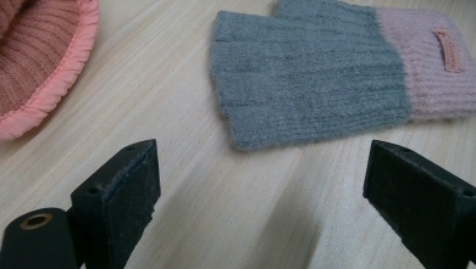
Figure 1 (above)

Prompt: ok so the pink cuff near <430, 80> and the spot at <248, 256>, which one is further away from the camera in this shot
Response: Of the pink cuff near <430, 80> and the spot at <248, 256>, the more distant from the viewpoint is the pink cuff near <430, 80>.

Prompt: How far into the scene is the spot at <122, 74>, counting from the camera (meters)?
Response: The spot at <122, 74> sits 0.143 meters from the camera.

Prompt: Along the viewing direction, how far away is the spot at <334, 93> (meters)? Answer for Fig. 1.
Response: The camera depth at the spot at <334, 93> is 0.140 meters.

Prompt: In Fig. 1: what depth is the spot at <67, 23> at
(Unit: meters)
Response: The picture puts the spot at <67, 23> at a depth of 0.129 meters.

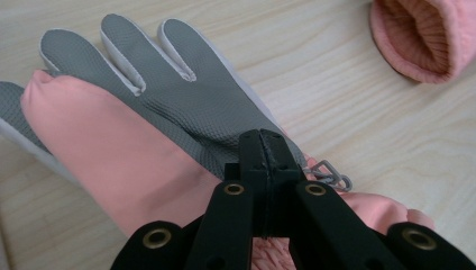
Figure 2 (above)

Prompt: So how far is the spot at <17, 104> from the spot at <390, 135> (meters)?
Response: The estimated distance from the spot at <390, 135> to the spot at <17, 104> is 0.219 meters.

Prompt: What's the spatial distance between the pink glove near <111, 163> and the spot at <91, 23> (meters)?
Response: Between the pink glove near <111, 163> and the spot at <91, 23>, the distance is 0.141 meters.

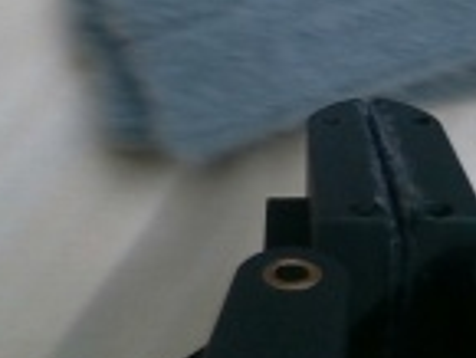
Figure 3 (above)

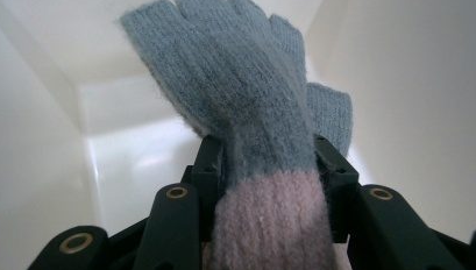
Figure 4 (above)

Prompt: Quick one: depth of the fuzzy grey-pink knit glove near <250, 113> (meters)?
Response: The fuzzy grey-pink knit glove near <250, 113> is at a depth of 0.085 meters.

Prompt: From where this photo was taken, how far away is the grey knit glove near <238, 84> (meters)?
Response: The grey knit glove near <238, 84> appears at a camera distance of 0.088 meters.

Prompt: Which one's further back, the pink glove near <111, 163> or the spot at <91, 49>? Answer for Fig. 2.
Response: Between the pink glove near <111, 163> and the spot at <91, 49>, the object deeper in the scene is the spot at <91, 49>.

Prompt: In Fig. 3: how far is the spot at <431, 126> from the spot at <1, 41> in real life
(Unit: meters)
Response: The distance from the spot at <1, 41> to the spot at <431, 126> is 0.087 meters.

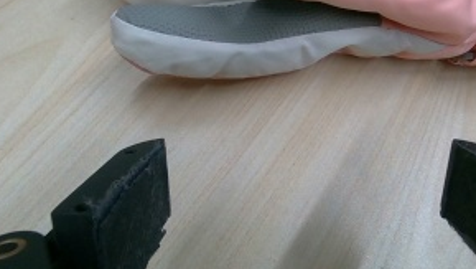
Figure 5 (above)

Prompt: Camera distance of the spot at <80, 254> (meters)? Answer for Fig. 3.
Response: The camera sees the spot at <80, 254> at a depth of 0.128 meters.

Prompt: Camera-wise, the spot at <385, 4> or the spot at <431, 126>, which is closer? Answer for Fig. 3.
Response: Comparing how far the spot at <385, 4> and the spot at <431, 126> are from the camera, the nearer is the spot at <431, 126>.

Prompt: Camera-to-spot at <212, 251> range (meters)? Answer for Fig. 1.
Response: The picture puts the spot at <212, 251> at a depth of 0.109 meters.

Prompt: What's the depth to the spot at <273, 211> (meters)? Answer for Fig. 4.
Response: The estimated depth of the spot at <273, 211> from the camera is 0.069 meters.

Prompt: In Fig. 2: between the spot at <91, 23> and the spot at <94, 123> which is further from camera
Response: Between the spot at <91, 23> and the spot at <94, 123>, the more distant from the lens is the spot at <91, 23>.

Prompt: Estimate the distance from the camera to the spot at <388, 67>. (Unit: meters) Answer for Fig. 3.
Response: The z-distance from the camera to the spot at <388, 67> is 0.137 meters.

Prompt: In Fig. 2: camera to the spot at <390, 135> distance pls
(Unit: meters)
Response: Judging by eye, the spot at <390, 135> is 0.169 meters from the camera.

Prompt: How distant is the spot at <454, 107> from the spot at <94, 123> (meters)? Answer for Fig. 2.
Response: Going straight from the spot at <94, 123> to the spot at <454, 107> covers 0.242 meters.

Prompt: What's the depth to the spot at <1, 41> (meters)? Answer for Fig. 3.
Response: The depth of the spot at <1, 41> is 0.140 meters.

